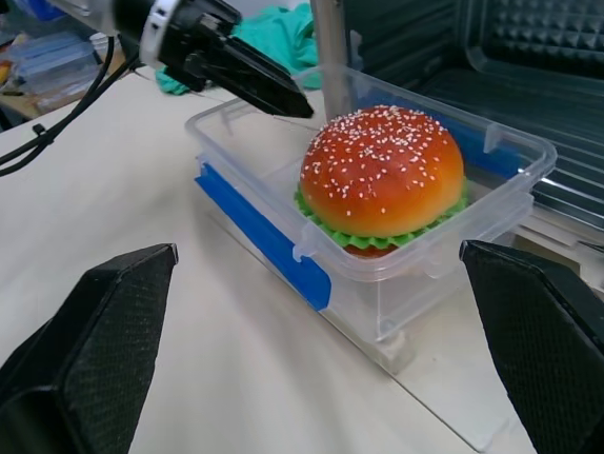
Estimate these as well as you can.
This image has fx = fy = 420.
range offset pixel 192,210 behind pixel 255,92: 4 inches
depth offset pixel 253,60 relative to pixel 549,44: -5 inches
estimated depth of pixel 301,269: 8 inches
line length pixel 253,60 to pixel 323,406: 8 inches
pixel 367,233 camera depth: 8 inches
